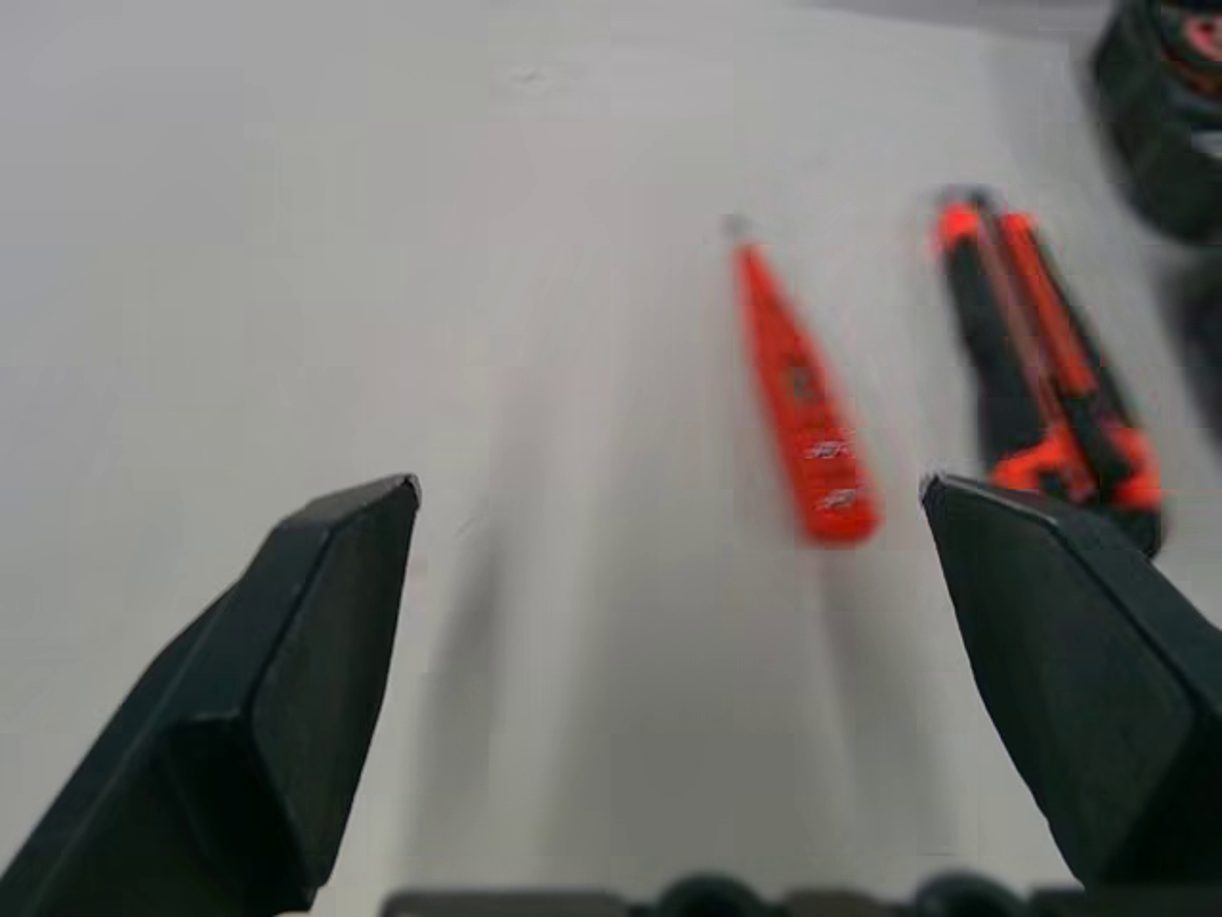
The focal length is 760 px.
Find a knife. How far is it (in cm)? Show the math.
Location: (1051, 373)
Opposite edges: (978, 414), (1098, 351)
Span in the image = √((1098 − 978)² + (414 − 351)²) = 136 px
Actual span ≈ 3.7 cm
Distance = focal length × actual span / span in the image = 760 × 3.7 / 136 = 20.7 cm
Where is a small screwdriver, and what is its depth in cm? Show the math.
Location: (802, 409)
Opposite edges: (761, 402), (830, 380)
Span in the image = √((830 − 761)² + (402 − 380)²) = 72 px
Actual span ≈ 1.8 cm
Distance = focal length × actual span / span in the image = 760 × 1.8 / 72 = 19.0 cm
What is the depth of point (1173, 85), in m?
0.266
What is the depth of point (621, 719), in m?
0.147
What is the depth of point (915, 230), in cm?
24.2
